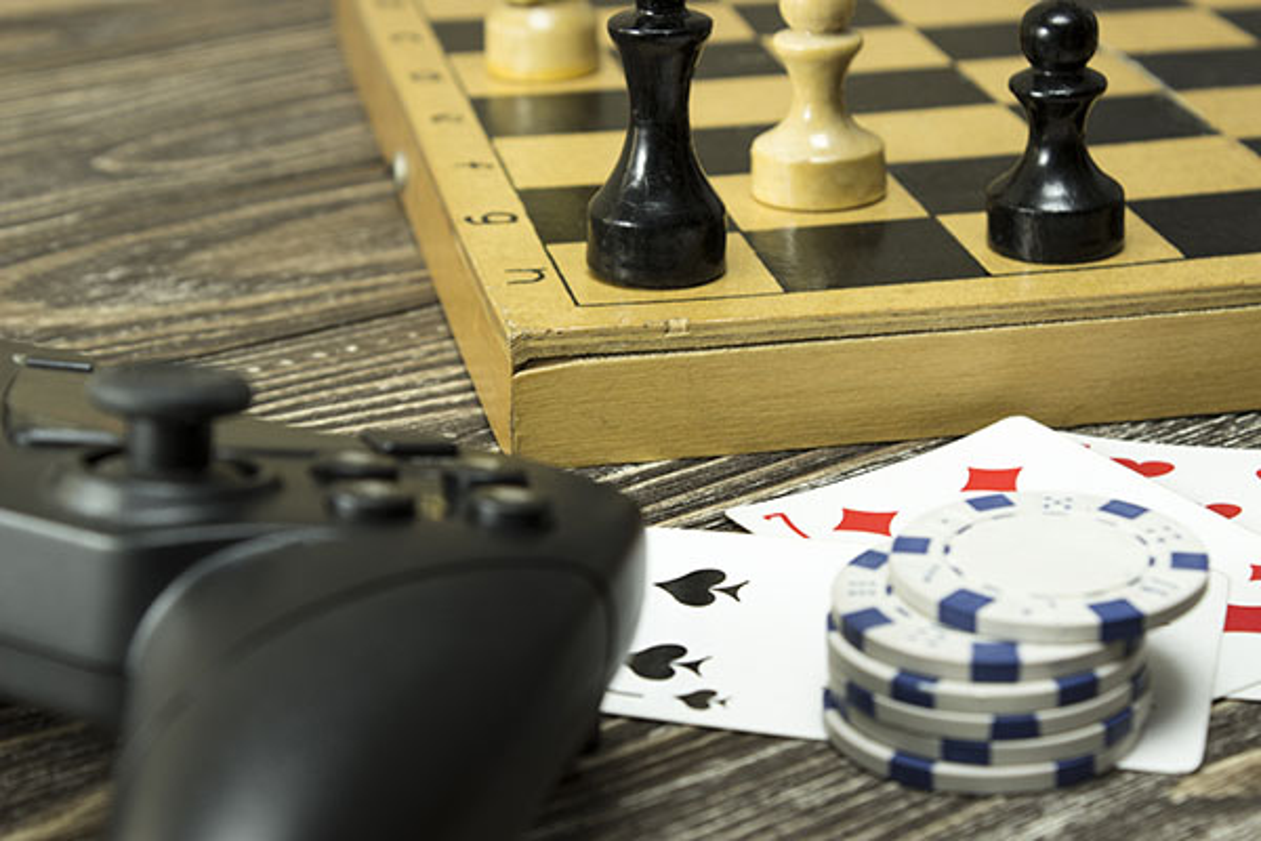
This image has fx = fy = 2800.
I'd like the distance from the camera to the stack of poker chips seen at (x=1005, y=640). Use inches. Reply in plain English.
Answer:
Measured from the camera, the stack of poker chips seen at (x=1005, y=640) is 13.0in away.
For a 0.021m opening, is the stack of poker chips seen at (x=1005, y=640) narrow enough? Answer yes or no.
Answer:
no
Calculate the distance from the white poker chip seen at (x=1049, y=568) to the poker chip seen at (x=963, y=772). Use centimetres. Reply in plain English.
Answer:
The white poker chip seen at (x=1049, y=568) and the poker chip seen at (x=963, y=772) are 2.7cm apart.
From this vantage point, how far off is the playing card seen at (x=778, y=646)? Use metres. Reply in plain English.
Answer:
From the lens, the playing card seen at (x=778, y=646) is about 0.374m away.
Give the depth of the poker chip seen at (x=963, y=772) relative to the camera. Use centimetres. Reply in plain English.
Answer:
The poker chip seen at (x=963, y=772) lies at roughly 33.6cm from the camera.
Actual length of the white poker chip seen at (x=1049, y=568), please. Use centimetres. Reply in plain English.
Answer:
The real-world length of the white poker chip seen at (x=1049, y=568) comes to approximately 3.8cm.
